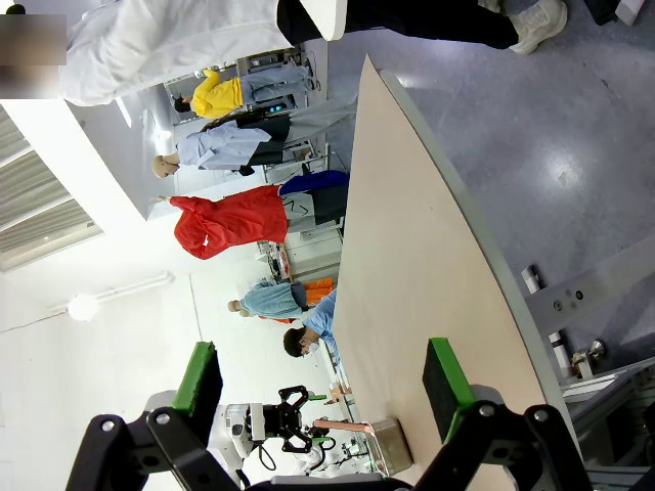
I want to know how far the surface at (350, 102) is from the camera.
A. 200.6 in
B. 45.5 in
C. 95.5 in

C

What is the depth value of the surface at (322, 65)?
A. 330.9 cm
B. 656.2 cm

A

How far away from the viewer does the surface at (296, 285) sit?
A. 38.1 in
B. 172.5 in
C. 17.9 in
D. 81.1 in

B

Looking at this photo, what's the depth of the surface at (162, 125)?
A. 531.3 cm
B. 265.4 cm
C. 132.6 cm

A

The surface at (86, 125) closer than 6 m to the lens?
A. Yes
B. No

A

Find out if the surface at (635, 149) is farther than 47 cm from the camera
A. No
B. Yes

B

